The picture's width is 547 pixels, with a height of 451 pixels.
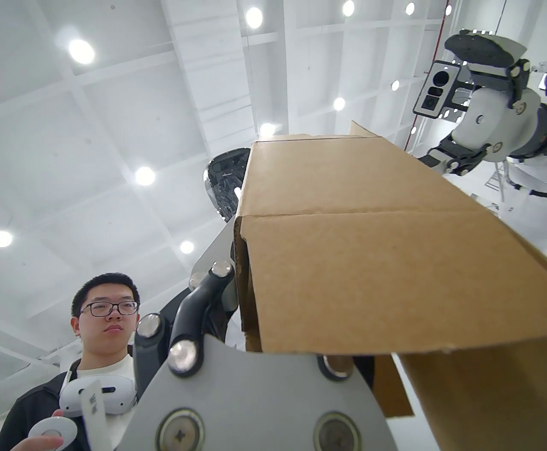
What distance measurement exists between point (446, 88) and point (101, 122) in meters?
4.211

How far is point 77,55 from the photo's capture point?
254.7 centimetres

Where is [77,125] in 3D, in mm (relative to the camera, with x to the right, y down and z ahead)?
(-2780, -1430, 2970)

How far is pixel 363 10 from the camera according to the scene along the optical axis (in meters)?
3.518

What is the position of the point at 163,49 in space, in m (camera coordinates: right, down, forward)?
(-1.553, -2.688, 3.085)

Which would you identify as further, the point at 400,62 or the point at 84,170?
the point at 400,62

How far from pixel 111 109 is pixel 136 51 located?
0.968 metres

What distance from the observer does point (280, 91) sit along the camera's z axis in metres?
3.821

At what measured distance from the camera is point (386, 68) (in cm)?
418.1

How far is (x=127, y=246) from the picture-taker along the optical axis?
4.087 metres

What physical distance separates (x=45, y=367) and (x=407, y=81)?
1010.1 cm

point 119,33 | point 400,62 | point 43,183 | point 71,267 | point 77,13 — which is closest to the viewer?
point 77,13

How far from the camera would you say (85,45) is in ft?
8.340

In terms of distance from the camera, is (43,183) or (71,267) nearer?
(43,183)

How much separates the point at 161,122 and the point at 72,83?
1241 millimetres

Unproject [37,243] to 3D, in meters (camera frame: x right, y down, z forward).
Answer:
(-3.800, 0.395, 3.305)

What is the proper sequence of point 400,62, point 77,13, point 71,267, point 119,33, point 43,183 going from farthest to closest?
point 400,62 → point 71,267 → point 43,183 → point 119,33 → point 77,13

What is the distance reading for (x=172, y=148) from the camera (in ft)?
12.351

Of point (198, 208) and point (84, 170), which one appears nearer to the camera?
point (84, 170)

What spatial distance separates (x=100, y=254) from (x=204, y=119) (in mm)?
3251

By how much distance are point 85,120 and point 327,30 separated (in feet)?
14.441

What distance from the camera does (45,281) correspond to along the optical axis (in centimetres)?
359.5

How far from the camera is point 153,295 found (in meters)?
4.774
